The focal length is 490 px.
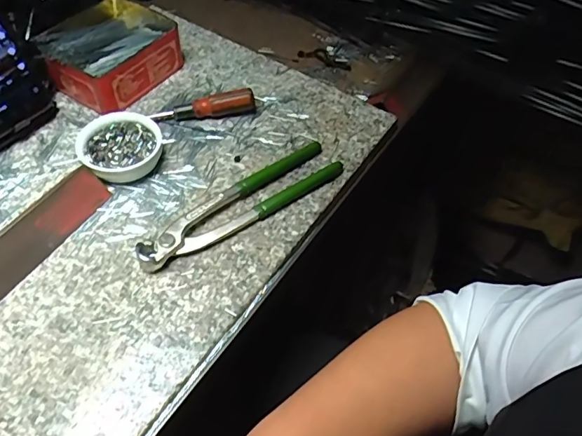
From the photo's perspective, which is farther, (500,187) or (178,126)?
(500,187)

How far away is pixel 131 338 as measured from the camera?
35.4 cm

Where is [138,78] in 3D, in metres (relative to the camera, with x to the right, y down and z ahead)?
(-0.158, -0.145, 0.507)

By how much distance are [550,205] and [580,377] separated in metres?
1.071

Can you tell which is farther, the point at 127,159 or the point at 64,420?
the point at 127,159

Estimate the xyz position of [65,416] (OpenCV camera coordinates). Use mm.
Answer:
(-148, 130, 320)

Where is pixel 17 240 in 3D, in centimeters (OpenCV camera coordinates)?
(-21.1, 1.8, 37.6)

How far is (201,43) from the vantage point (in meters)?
0.593

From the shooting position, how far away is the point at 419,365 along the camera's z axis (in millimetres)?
309

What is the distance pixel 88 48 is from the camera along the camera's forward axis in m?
0.503

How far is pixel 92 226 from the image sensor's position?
0.414m

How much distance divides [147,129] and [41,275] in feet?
0.530

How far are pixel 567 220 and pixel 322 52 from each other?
88.4 cm

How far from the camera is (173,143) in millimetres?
480

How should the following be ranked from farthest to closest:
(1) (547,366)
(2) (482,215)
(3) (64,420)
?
(2) (482,215), (3) (64,420), (1) (547,366)

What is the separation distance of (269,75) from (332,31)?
0.161 meters

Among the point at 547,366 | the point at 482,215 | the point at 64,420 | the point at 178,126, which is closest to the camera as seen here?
the point at 547,366

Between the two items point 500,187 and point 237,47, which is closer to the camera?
point 237,47

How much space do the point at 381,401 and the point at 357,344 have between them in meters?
0.043

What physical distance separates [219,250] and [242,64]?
0.862 feet

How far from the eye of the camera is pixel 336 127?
19.83 inches

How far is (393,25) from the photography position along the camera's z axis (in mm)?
622

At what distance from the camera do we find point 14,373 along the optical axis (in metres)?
0.335
